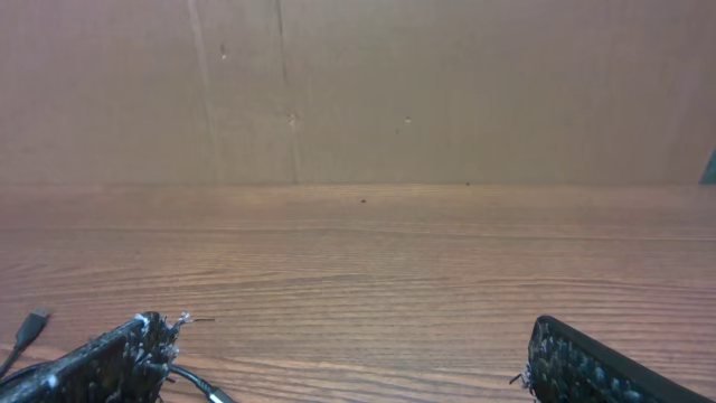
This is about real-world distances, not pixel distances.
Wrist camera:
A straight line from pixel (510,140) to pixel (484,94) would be 3 inches long.
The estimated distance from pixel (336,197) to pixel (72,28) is 20 inches.
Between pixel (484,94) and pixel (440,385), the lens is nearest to pixel (440,385).
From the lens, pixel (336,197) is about 23 inches away.
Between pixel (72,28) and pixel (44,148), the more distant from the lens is pixel (44,148).
